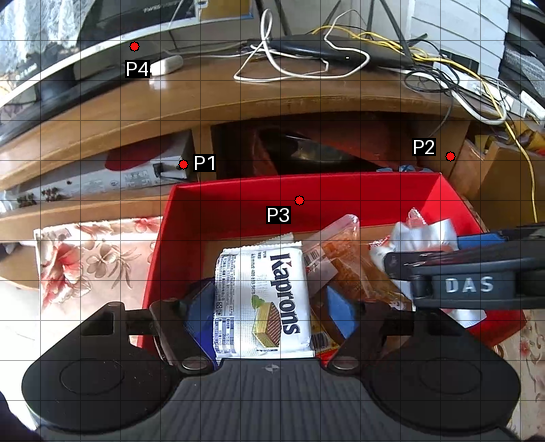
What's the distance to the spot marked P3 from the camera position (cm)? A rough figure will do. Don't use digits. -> Twenty-four centimetres
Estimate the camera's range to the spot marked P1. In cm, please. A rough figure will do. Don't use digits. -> Twenty-seven centimetres
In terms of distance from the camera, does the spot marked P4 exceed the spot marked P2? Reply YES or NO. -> YES
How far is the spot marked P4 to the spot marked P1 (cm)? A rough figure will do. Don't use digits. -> Forty-seven centimetres
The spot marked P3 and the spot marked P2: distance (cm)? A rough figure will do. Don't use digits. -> Thirty-five centimetres
